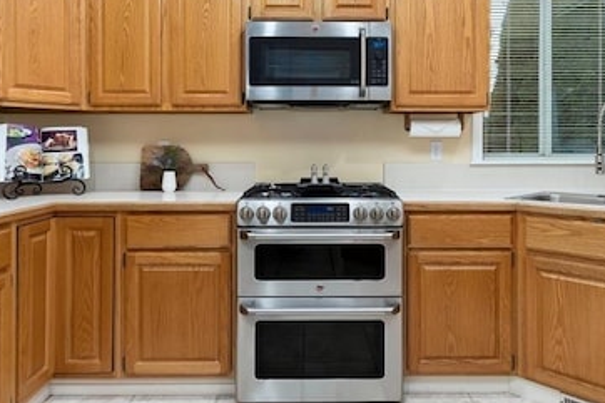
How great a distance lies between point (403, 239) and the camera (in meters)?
2.55

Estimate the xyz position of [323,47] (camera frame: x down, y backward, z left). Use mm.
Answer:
(-785, -2667, -108)

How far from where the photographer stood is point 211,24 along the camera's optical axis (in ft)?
9.06

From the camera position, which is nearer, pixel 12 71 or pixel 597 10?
pixel 12 71

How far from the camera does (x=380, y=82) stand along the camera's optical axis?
106 inches

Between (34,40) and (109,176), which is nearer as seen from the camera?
(34,40)

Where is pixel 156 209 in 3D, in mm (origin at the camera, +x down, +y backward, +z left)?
(31, -2579, 685)

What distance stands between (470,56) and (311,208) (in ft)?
3.88

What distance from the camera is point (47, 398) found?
8.87ft

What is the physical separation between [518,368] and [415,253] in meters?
0.73

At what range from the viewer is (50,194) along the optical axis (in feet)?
9.96

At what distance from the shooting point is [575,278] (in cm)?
234

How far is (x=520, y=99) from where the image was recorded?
3.16 m

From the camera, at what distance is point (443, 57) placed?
2.75 metres

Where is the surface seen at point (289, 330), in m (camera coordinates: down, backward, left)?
(0.58, -2.54, 0.05)

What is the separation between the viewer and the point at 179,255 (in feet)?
8.55

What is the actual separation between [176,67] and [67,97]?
1.84 ft

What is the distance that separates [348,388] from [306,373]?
0.20 metres

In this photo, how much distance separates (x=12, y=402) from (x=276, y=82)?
1.80m

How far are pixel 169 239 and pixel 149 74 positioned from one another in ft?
2.92

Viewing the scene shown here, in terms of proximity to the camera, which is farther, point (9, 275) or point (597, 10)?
point (597, 10)
